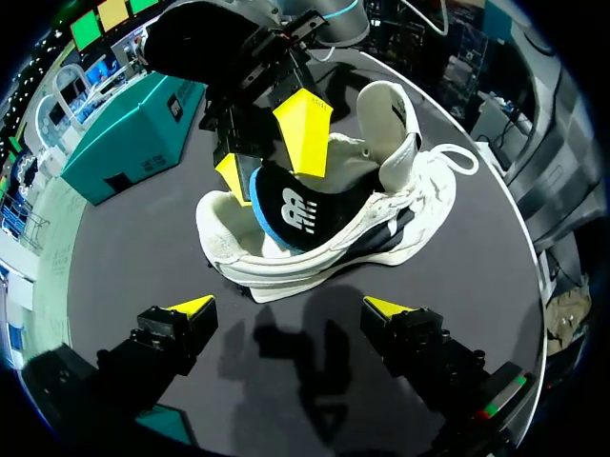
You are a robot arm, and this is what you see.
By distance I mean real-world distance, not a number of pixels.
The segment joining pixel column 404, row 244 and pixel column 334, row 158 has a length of 103 millimeters.
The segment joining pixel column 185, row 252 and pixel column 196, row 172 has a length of 140 millimeters.
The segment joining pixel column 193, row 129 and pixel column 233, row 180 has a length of 361 millimeters.
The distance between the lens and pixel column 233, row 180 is 120 millimeters.
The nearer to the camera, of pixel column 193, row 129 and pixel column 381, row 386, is pixel column 381, row 386.
